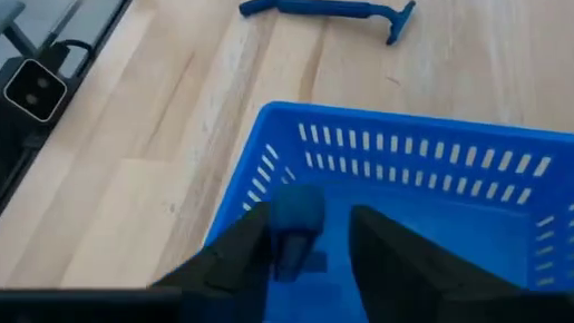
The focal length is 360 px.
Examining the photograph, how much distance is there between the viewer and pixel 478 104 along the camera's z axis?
228mm

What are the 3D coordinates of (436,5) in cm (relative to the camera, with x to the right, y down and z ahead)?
(11.4, -12.0, 27.7)

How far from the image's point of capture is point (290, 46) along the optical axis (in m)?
0.293

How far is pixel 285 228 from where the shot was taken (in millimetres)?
83

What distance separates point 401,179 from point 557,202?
0.070 metres

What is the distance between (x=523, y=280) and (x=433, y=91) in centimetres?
12.2

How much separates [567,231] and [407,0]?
20.4 centimetres

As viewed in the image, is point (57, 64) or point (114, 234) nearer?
point (114, 234)

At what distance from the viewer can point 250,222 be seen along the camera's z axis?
89 mm

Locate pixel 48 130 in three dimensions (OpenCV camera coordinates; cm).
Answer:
(-21.4, -2.7, 31.2)

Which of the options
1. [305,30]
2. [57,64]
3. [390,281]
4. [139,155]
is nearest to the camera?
[390,281]

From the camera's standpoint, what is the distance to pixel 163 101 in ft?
0.976

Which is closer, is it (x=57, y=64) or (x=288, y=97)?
(x=288, y=97)

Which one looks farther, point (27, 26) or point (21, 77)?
point (27, 26)

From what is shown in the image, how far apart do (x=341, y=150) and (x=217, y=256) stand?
14.2 centimetres

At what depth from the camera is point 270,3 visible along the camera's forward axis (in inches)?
12.58

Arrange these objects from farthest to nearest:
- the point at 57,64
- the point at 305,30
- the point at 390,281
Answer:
the point at 57,64
the point at 305,30
the point at 390,281

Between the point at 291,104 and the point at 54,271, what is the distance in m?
0.201

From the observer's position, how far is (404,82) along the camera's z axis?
0.250 m

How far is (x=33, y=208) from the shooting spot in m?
0.273

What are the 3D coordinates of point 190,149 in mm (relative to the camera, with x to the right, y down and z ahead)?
(-72, -9, 266)

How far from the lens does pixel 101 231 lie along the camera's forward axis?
0.816ft

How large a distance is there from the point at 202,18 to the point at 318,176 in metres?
0.212
